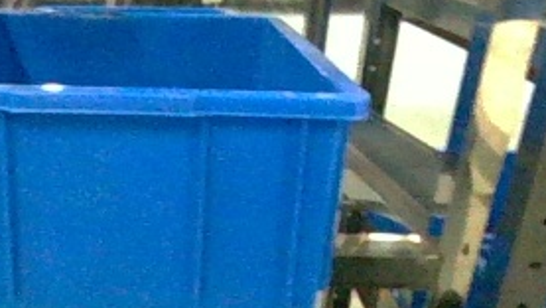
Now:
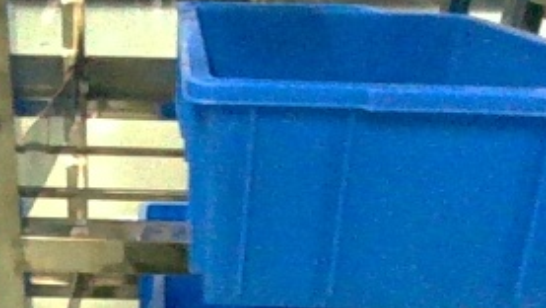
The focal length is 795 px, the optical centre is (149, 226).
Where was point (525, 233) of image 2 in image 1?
[196, 234]
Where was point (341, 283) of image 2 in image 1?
[24, 283]
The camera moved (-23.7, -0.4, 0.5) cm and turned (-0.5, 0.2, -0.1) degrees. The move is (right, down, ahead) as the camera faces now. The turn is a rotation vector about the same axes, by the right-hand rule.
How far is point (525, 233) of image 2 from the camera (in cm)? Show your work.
Match in image 1: (196, 234)
Lens distortion: small
With the camera's turn undone = (196, 234) rotated by (0.5, -0.2, 0.1) degrees = (193, 227)
Shift in x = 193 - 525 = -332 px
Pixels from centre = 193 - 149 = 44 px
Depth = (focal length * move right - pixels from centre * move ahead) / shift = (795 * (-23.7) - 44 * 0.5) / (-332) = (-18841.5 - 22) / (-332) = -18863.5 / (-332) = 56.8 cm
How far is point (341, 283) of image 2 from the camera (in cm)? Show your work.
Match in image 1: (24, 283)
Lens distortion: small
With the camera's turn undone = (24, 283) rotated by (0.5, -0.2, 0.1) degrees = (21, 276)
Shift in x = 21 - 341 = -320 px
Pixels from centre = 21 - 149 = -128 px
Depth = (focal length * move right - pixels from centre * move ahead) / shift = (795 * (-23.7) - (-128) * 0.5) / (-320) = (-18841.5 - (-64)) / (-320) = -18777.5 / (-320) = 58.7 cm
